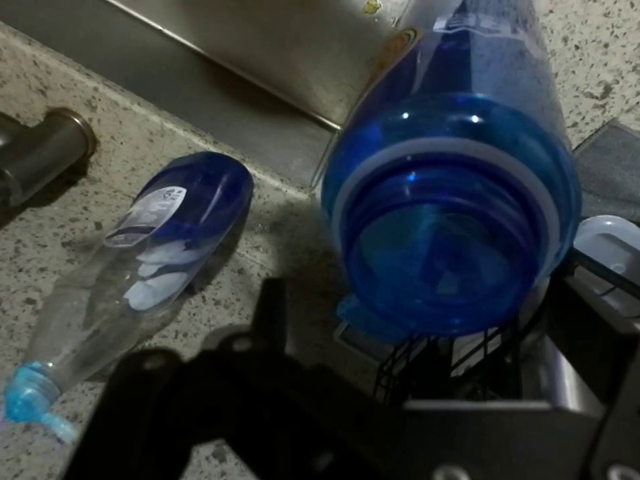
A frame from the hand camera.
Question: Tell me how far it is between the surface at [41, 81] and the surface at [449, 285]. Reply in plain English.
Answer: Estimated: 50.1cm.

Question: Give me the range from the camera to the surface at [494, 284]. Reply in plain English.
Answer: Looks like 15.5cm.

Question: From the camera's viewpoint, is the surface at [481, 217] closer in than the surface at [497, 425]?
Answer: No

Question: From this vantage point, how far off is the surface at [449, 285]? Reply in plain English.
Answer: Approximately 15.7cm.

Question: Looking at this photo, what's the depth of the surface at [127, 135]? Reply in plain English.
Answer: 51.2cm or so.

